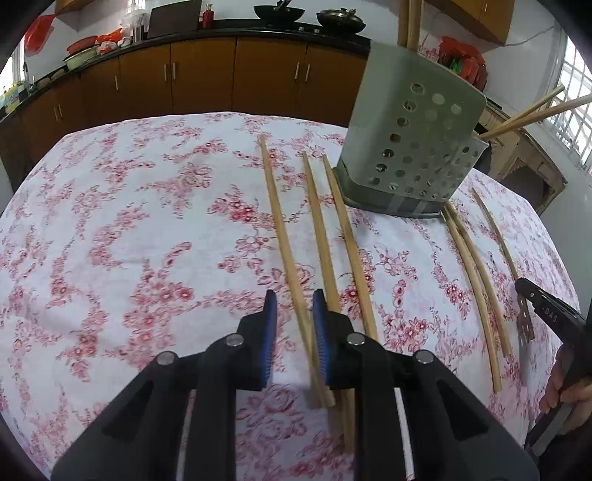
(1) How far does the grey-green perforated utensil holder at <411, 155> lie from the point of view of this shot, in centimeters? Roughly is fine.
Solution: 16 cm
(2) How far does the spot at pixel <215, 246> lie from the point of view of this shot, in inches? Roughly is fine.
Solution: 6 in
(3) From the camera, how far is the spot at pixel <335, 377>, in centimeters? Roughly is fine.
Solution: 7 cm
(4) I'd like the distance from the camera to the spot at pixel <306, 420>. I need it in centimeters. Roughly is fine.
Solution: 9 cm
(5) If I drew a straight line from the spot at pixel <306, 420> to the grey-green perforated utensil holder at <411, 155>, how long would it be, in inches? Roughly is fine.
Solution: 8 in
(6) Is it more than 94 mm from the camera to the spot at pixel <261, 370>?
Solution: No
